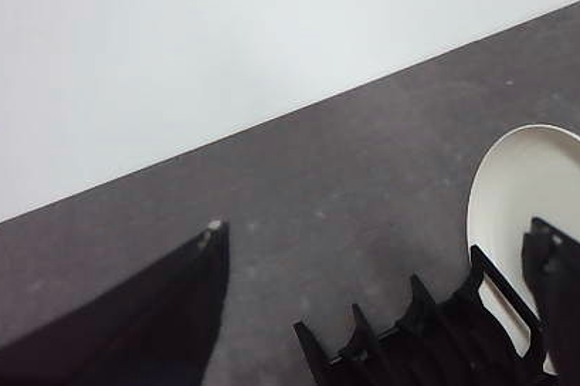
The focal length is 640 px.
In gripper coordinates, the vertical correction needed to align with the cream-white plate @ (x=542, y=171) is 6.7 inches down.
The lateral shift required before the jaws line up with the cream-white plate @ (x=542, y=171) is 5.6 inches to the right.
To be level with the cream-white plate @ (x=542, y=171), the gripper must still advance 15.3 inches.
